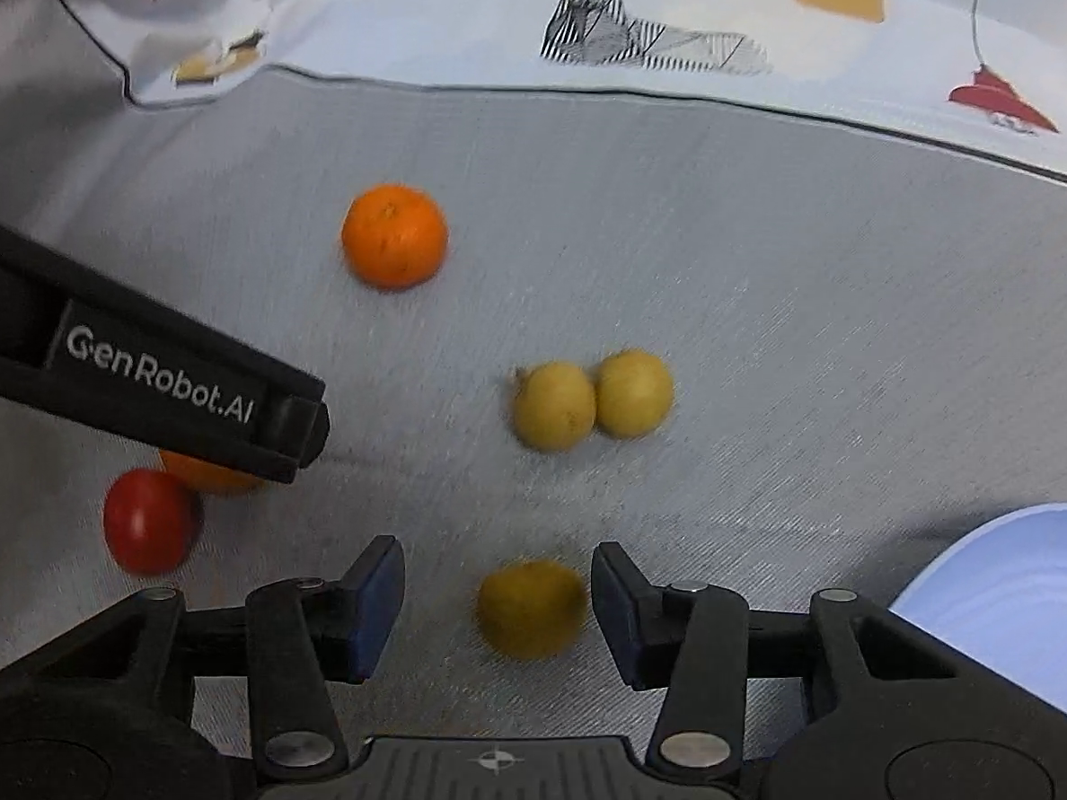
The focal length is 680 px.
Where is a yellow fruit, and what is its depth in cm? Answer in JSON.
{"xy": [530, 609], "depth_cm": 16.2}
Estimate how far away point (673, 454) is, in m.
0.205
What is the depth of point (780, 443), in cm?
20.2
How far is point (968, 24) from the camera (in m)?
0.306
